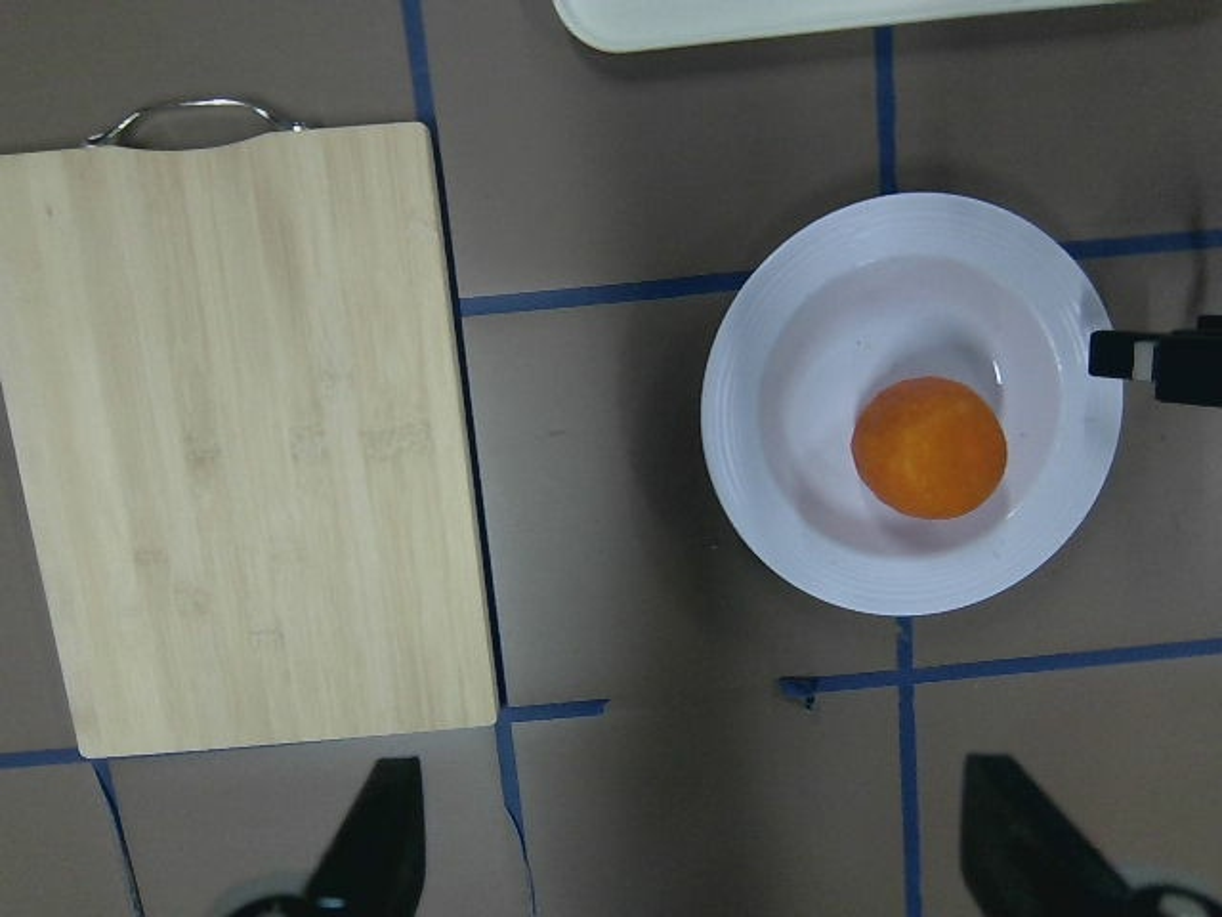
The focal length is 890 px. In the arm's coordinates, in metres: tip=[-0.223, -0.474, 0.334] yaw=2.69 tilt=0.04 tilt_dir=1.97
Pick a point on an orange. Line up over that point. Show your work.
Orange: pixel (927, 438)
Spot straight below the gripper: (624, 479)
Gap right in the image ~ 0.145 m
Gap up in the image ~ 0.029 m
Image right, in the arm's axes = (cos(yaw), sin(yaw)) = (cos(2.69), sin(2.69)) = (-0.900, 0.436)
Image up, in the arm's axes = (-sin(yaw), cos(yaw)) = (-0.436, -0.900)
Move = gap right * image right + gap up * image up = 0.145 * (-0.900, 0.436) + 0.029 * (-0.436, -0.900) = (-0.143, 0.037) m
Goal = tip + move = (-0.223, -0.474) + (-0.143, 0.037) = (-0.366, -0.437) m
Distance to move = sqrt((-0.143)**2 + 0.037**2) = 0.148 m
Lined up before moving (within 0.02 m)? 0.148 >= 0.02, so no
